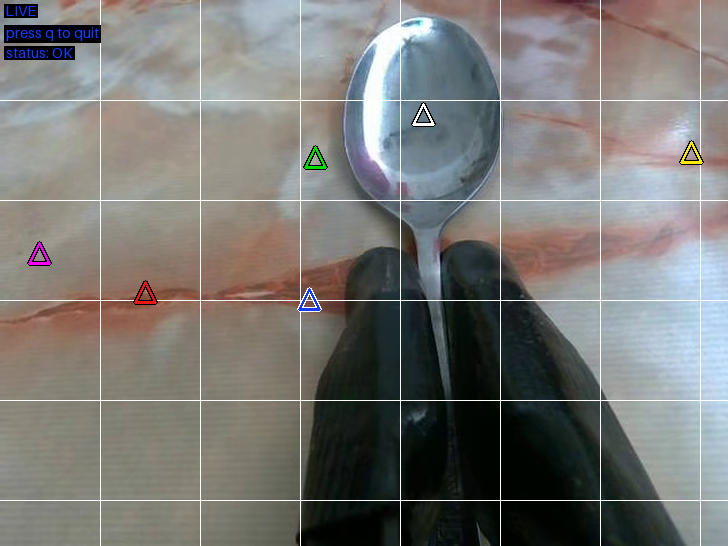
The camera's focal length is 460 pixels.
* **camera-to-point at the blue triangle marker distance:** 10.6 cm.
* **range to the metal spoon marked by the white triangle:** 12.2 cm.
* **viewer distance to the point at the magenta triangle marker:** 12.4 cm.
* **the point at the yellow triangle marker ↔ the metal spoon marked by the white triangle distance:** 6.5 cm.
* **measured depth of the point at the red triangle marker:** 11.3 cm.
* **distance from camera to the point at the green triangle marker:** 12.4 cm.
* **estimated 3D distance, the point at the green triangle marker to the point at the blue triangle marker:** 4.2 cm.
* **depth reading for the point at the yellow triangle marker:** 11.0 cm.
